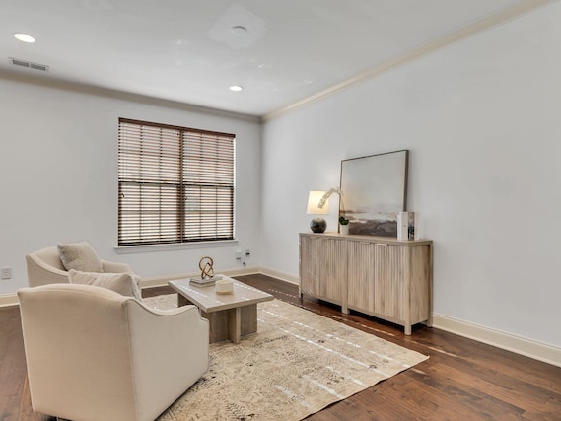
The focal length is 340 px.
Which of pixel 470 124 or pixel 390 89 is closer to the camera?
pixel 470 124

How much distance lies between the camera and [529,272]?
2.70m

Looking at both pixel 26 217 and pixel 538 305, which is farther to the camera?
pixel 26 217

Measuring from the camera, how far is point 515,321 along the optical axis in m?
2.78

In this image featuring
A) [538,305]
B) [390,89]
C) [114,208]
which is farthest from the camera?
[114,208]

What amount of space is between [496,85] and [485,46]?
0.38m

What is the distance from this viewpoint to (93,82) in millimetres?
4407

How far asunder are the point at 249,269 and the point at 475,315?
3728 millimetres

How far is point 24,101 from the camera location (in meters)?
4.17

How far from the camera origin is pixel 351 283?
372cm

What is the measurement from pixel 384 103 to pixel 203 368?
130 inches

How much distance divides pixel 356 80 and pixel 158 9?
2.42 metres

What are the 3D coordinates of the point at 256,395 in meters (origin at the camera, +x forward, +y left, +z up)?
(2.09, 0.15, -1.15)

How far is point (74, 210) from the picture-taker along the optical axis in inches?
177

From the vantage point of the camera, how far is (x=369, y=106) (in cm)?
408

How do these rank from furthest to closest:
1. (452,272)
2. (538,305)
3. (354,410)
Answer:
(452,272)
(538,305)
(354,410)

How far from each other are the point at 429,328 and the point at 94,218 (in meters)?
4.36

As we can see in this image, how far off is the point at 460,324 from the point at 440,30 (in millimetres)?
2730

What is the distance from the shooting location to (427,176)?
3436 millimetres

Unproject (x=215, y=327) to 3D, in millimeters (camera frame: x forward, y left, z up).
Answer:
(2934, 567, -1023)

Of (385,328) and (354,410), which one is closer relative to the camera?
(354,410)

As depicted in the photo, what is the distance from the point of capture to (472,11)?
2.80 metres

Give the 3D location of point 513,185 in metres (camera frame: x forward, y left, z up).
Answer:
(2.80, -1.93, 0.20)
